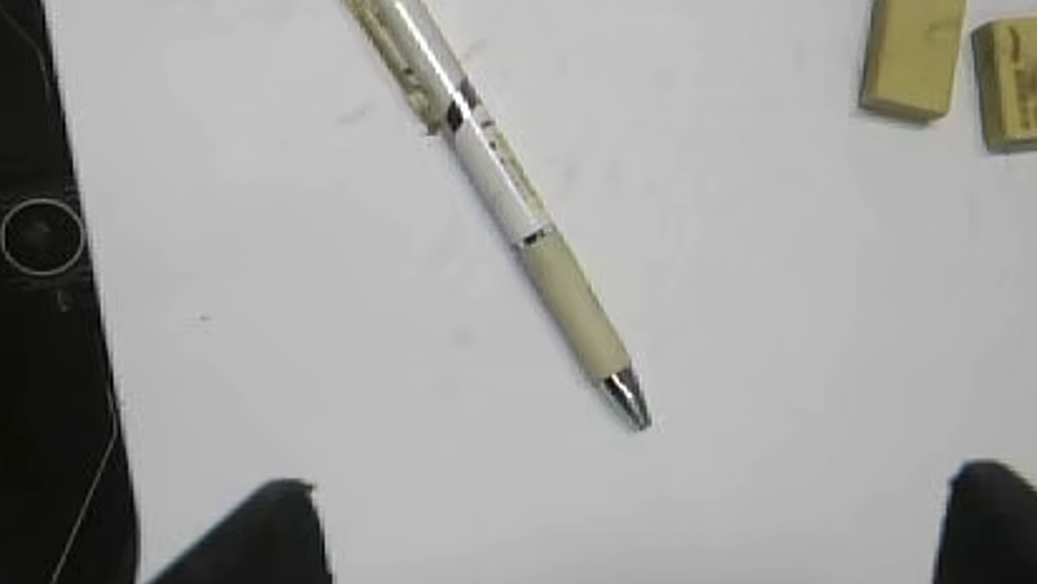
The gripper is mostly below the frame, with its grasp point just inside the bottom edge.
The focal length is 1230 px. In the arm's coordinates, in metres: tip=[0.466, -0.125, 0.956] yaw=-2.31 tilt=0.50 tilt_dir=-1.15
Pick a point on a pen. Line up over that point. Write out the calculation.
Pen: pixel (386, 6)
Spot straight below the gripper: (464, 431)
Gap right in the picture ≈ -0.019 m
Gap up in the picture ≈ 0.102 m
Picture right, in the arm's axes = (cos(yaw), sin(yaw)) = (cos(-2.31), sin(-2.31)) = (-0.674, -0.739)
Picture up, in the arm's axes = (-sin(yaw), cos(yaw)) = (0.739, -0.674)
Move = gap right * picture right + gap up * picture up = -0.019 * (-0.674, -0.739) + 0.102 * (0.739, -0.674) = (0.088, -0.055) m
Target = tip + move = (0.466, -0.125) + (0.088, -0.055) = (0.554, -0.180) m
Distance to move = sqrt(0.088^2 + (-0.055)^2) = 0.104 m
Lined up before the move (within 0.02 m)? 0.104 >= 0.02, so no
